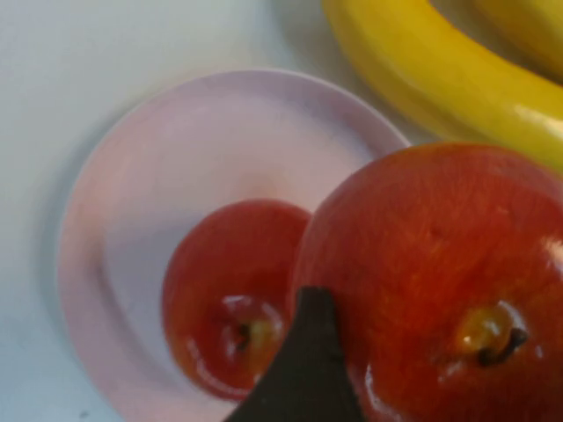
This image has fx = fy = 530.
From this vantage point, how far off is the plated apple at (230, 294)? -> Estimated at 19.7 centimeters.
Tell me how far into the scene the held apple at (440, 281) sits, measured from the camera. -> I'd say 10.4 centimeters.
Which object lies further away from the lens, the spot at pixel (446, 62) or the spot at pixel (97, 230)? -> I think the spot at pixel (97, 230).
How far off is the spot at pixel (182, 267) from the plated apple at (230, 294)? -> Best guess: 2.4 centimeters.
how far away is the spot at pixel (182, 267) from the camera in this shot -> About 20.7 centimeters from the camera.
Distance, the held apple at (440, 281) to the spot at pixel (351, 210)? -> Straight line: 2.5 centimeters.
